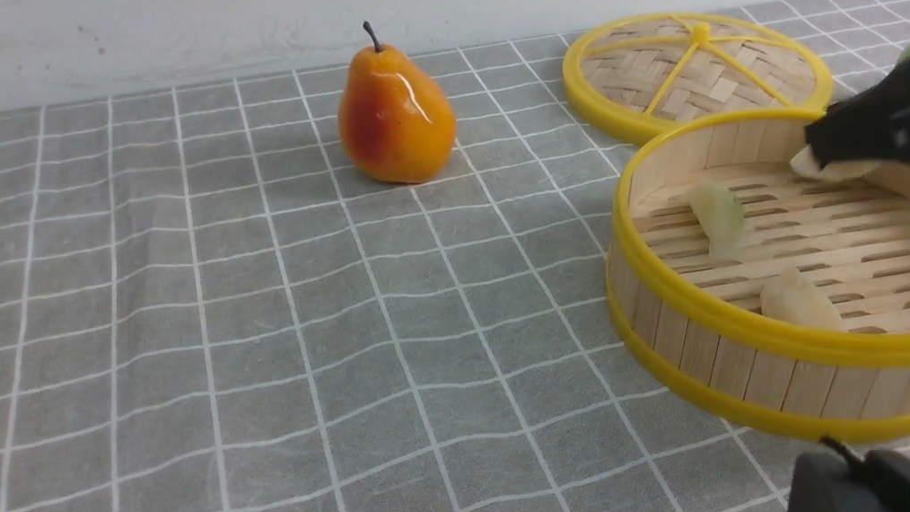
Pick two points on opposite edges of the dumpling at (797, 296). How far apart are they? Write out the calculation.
Real size ≈ 3.7 cm
Edges: (763, 288), (834, 305)
Size in the image = sqrt((834 - 763)^2 + (305 - 288)^2) = 73 px
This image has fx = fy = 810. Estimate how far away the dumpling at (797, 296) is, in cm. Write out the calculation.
Depth = focal length * real size / size in the image = 810 * 3.7 / 73 = 41.1 cm
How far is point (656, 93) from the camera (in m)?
0.618
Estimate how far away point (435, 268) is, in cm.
49.9
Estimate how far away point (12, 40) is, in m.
0.607
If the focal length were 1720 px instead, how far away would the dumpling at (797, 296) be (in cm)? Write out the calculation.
Depth = focal length * real size / size in the image = 1720 * 3.7 / 73 = 87.2 cm
